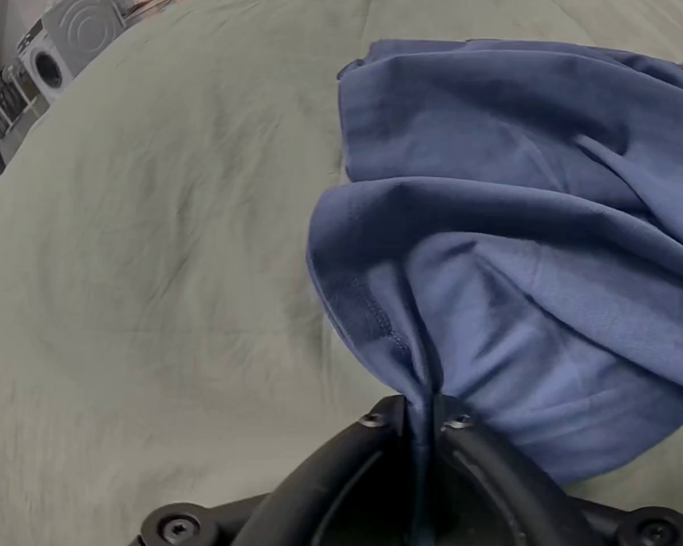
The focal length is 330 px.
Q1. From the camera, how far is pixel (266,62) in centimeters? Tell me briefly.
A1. Close to 24.3 cm.

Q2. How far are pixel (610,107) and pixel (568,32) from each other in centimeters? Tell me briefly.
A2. Close to 17.5 cm.

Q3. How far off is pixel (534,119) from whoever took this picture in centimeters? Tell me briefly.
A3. The camera is 12.6 cm from pixel (534,119).

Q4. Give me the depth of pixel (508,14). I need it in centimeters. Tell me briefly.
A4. Estimated at 22.1 cm.

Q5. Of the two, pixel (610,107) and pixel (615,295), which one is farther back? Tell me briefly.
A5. Pixel (610,107) is further.

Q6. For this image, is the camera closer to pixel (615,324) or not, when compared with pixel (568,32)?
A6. Yes.

